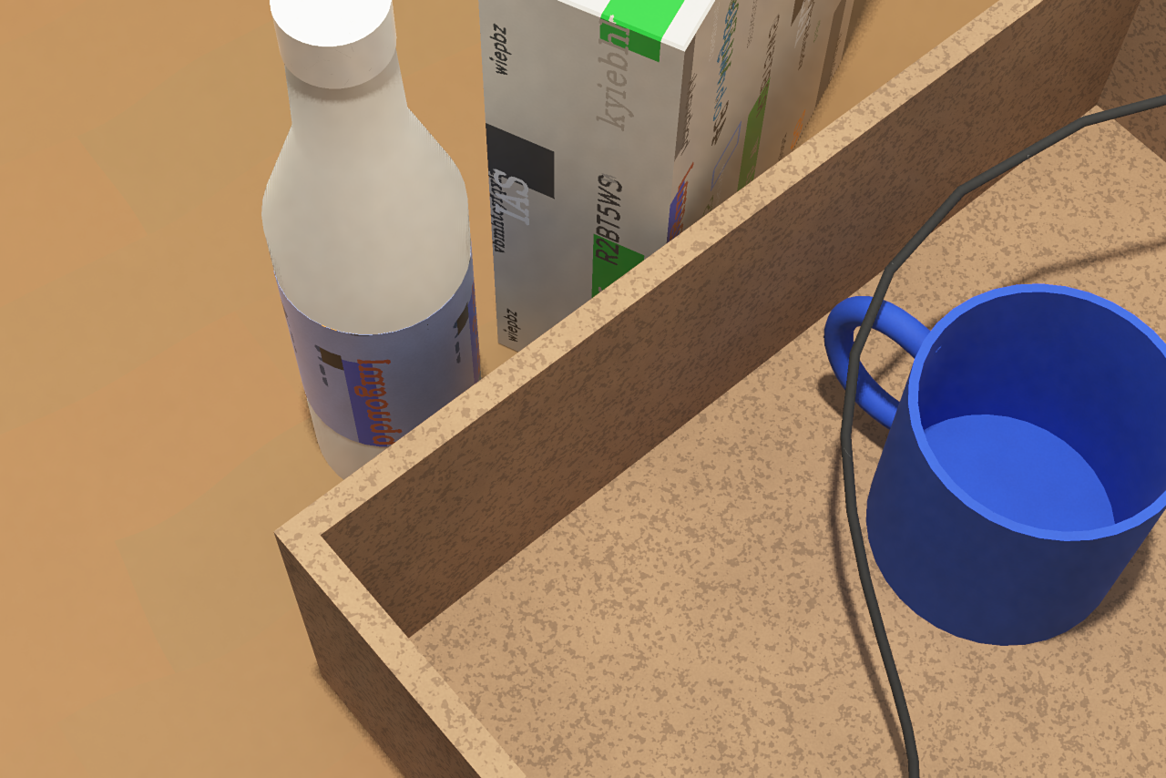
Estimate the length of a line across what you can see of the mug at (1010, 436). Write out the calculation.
Actual span ≈ 12.2 cm
Edge pixels: (1010, 286), (1010, 645)
Apparent span = 645 - 286 = 359 px
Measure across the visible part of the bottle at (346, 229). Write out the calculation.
Actual span ≈ 5.8 cm
Edge pixels: (269, 249), (466, 200)
Apparent span = sqrt((466 - 269)^2 + (249 - 200)^2) = 203 px
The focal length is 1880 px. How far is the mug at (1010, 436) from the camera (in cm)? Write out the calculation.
Depth = focal length * actual span / apparent span = 1880 * 12.2 / 359 = 63.9 cm
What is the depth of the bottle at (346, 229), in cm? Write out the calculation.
Depth = focal length * actual span / apparent span = 1880 * 5.8 / 203 = 53.7 cm
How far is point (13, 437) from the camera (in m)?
0.664
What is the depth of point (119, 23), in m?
0.751
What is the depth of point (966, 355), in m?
0.620
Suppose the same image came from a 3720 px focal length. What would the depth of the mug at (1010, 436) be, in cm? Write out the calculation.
Depth = focal length * actual span / apparent span = 3720 * 12.2 / 359 = 126.4 cm
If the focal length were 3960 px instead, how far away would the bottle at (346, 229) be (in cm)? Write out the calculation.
Depth = focal length * actual span / apparent span = 3960 * 5.8 / 203 = 113.1 cm
